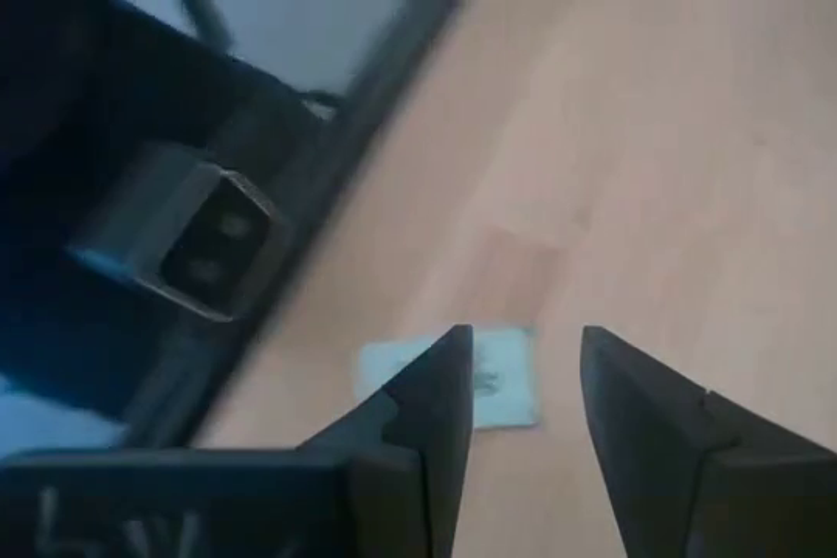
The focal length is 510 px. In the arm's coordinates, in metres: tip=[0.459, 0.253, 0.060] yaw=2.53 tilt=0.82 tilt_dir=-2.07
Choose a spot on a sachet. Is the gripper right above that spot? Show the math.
Sachet: at (507, 378)
Going straight down, the gripper lands at: (535, 416)
Offset right in the image ≈ -0.009 m
Offset up in the image ≈ 0.012 m
Image right, in the arm's axes = (cos(yaw), sin(yaw)) = (cos(2.53), sin(2.53)) = (-0.819, 0.574)
Image up, in the arm's axes = (-sin(yaw), cos(yaw)) = (-0.574, -0.819)
Move = offset right × image right + offset up × image up = -0.009 × (-0.819, 0.574) + 0.012 × (-0.574, -0.819) = (0.000, -0.015) m
New position = tip + move = (0.459, 0.253) + (0.000, -0.015) = (0.459, 0.238) m
Length of the move = √(0.000² + (-0.015)²) = 0.015 m
Lined up (within 0.02 m)? 0.015 < 0.02, so yes
